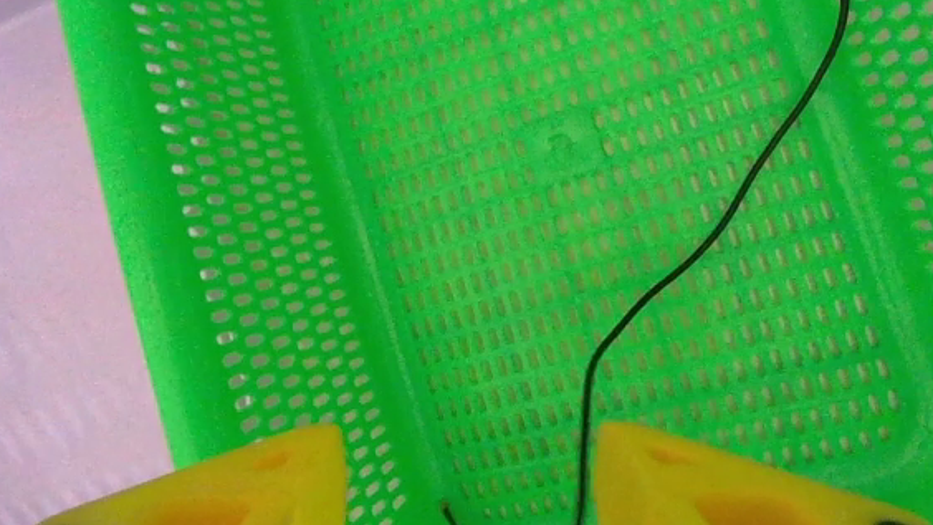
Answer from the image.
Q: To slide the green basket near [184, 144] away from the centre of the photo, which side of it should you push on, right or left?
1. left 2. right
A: 2
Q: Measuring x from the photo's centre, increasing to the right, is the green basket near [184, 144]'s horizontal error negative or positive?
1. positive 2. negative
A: 2
